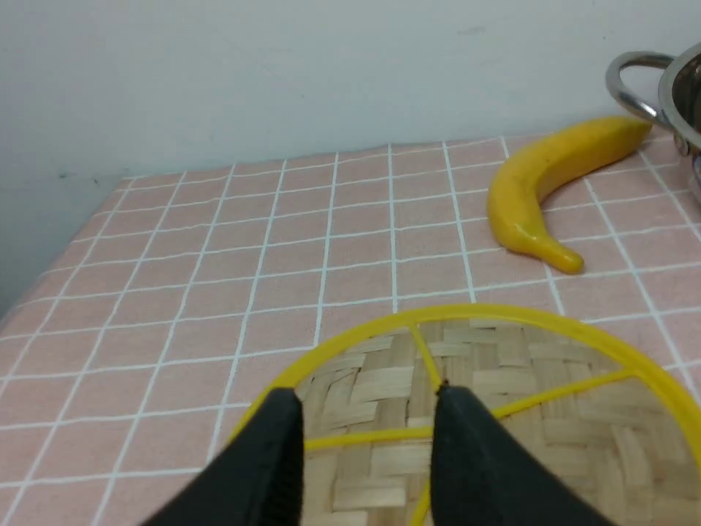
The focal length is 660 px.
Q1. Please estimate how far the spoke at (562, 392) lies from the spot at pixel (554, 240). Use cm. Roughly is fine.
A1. 13cm.

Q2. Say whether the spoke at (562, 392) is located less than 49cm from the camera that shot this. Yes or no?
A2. Yes.

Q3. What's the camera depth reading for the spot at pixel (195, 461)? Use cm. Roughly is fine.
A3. 31cm.

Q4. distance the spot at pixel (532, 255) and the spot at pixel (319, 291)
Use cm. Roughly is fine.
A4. 13cm.

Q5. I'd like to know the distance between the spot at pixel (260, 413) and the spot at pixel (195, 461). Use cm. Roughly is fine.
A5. 23cm.

